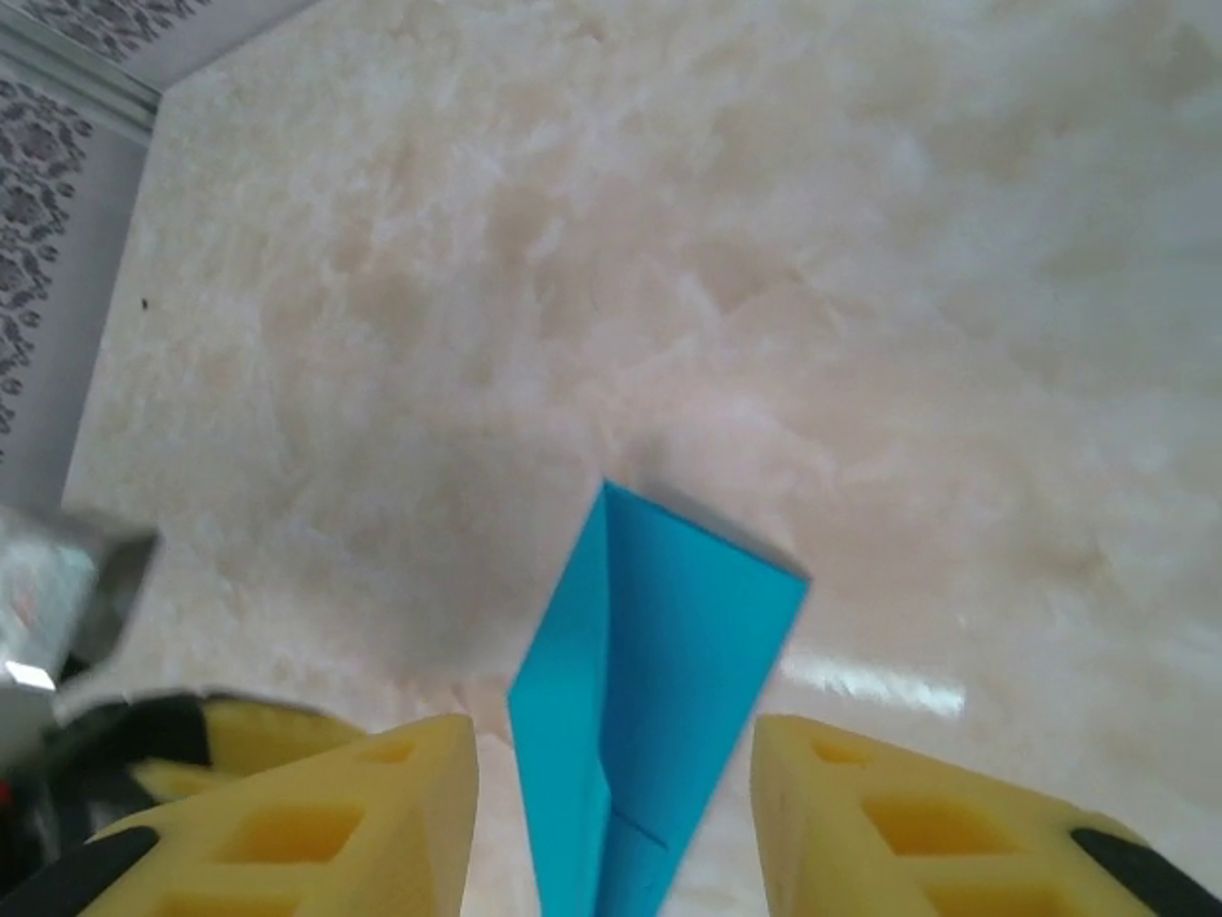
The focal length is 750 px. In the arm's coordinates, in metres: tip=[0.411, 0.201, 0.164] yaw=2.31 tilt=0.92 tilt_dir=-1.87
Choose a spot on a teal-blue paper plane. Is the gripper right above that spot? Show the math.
Teal-blue paper plane: pixel (663, 629)
Spot straight below the gripper: (911, 723)
Error right in the image: about -0.081 m
Error up in the image: about 0.031 m
Image right, in the arm's axes = (cos(yaw), sin(yaw)) = (cos(2.31), sin(2.31)) = (-0.674, 0.739)
Image up, in the arm's axes = (-sin(yaw), cos(yaw)) = (-0.739, -0.674)
Move = error right * image right + error up * image up = -0.081 * (-0.674, 0.739) + 0.031 * (-0.739, -0.674) = (0.032, -0.081) m
Goal = tip + move = (0.411, 0.201) + (0.032, -0.081) = (0.443, 0.120) m
Distance to move = sqrt(0.032^2 + (-0.081)^2) = 0.087 m
Lined up (within 0.02 m)? 0.087 >= 0.02, so no
